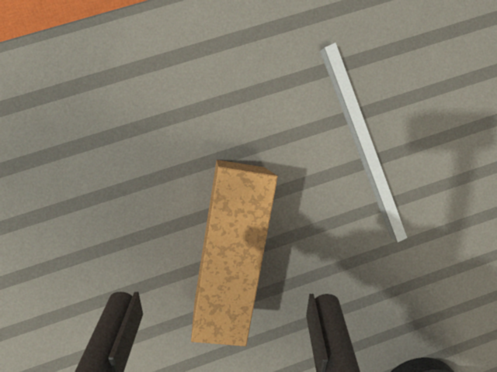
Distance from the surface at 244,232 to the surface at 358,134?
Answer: 12.5 centimetres
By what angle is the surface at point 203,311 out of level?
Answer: 0°
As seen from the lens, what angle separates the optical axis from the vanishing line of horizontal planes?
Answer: 78°
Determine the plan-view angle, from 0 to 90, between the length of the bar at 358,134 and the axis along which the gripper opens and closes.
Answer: 65°
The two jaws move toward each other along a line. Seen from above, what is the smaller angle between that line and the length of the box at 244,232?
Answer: 81°
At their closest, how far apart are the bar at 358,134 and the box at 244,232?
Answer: 7.8 centimetres
